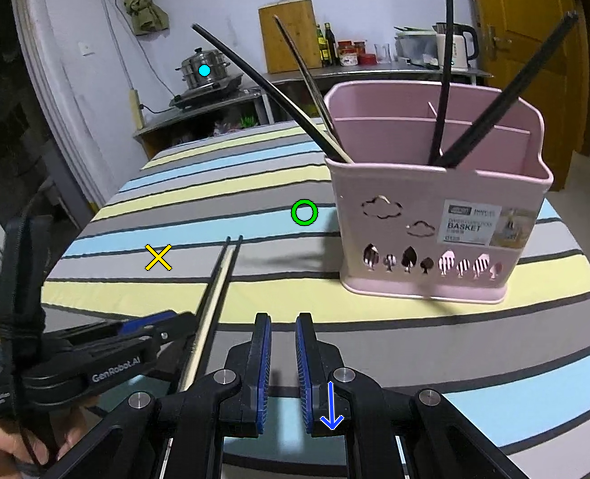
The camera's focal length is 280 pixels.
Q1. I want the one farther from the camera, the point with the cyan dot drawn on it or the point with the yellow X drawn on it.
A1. the point with the cyan dot drawn on it

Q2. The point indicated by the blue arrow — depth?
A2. 0.063 metres

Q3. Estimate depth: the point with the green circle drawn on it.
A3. 0.309 metres

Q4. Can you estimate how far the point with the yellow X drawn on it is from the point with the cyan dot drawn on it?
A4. 1.275 metres

